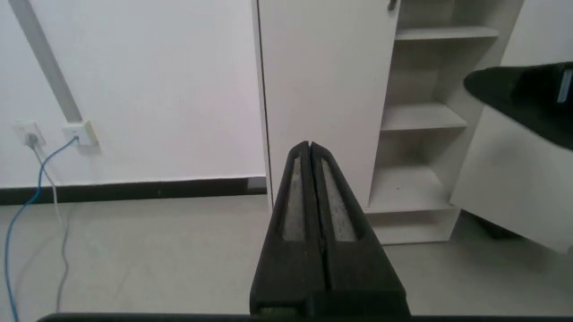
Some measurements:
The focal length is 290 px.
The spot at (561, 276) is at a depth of 70.0 cm.
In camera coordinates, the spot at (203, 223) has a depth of 84.0 cm.
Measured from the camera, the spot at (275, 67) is 48.7 cm away.
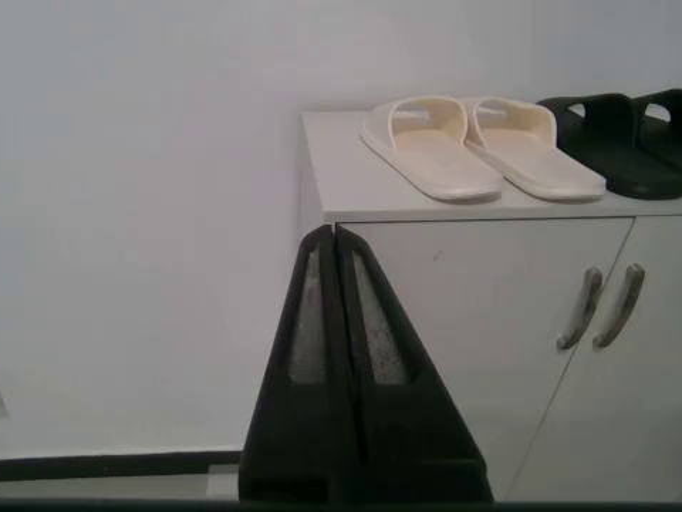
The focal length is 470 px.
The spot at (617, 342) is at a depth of 43.2 cm.
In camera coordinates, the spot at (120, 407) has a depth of 73.2 cm.
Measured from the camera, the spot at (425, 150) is 38.7 cm away.
